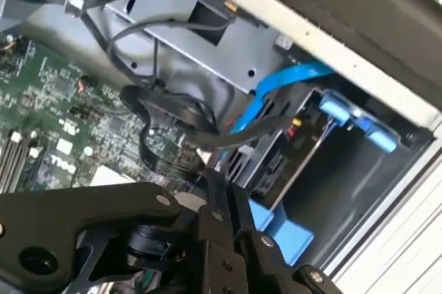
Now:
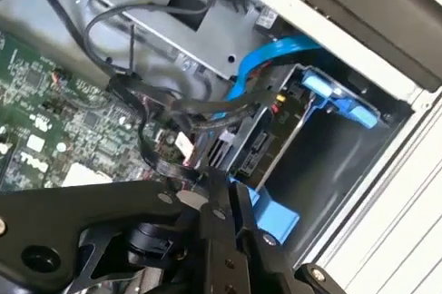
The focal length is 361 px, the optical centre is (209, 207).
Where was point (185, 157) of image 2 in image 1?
[204, 163]
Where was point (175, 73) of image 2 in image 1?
[199, 78]
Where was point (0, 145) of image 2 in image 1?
[31, 149]
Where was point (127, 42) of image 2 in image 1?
[152, 50]
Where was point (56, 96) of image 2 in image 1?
[83, 102]
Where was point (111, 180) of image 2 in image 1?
[131, 182]
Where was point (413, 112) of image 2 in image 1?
[435, 138]
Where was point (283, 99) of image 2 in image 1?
[299, 123]
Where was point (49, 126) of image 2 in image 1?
[77, 130]
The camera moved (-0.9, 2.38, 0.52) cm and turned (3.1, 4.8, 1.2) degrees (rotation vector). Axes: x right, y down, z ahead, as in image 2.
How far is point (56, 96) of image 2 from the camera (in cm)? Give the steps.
Same point in image 1: (83, 102)
Lens distortion: small
Corrected for the turn = (83, 102) rotated by (-3.1, -4.8, -1.2) degrees = (48, 123)
Parallax in y = 123 - 96 = 27 px
Pixels from centre = 123 - 207 = -84 px
Depth = (focal length * move down - pixels from centre * move ahead) / parallax = (361 * 2.38 - (-84) * 0.52) / 27 = (859.18 - (-43.68)) / 27 = 902.86 / 27 = 33.4 cm
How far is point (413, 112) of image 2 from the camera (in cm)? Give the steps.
Same point in image 1: (435, 138)
Lens distortion: small
Corrected for the turn = (435, 138) rotated by (-3.1, -4.8, -1.2) degrees = (392, 157)
Parallax in y = 157 - 112 = 45 px
Pixels from centre = 157 - 207 = -50 px
Depth = (focal length * move down - pixels from centre * move ahead) / parallax = (361 * 2.38 - (-50) * 0.52) / 45 = (859.18 - (-26)) / 45 = 885.18 / 45 = 19.7 cm
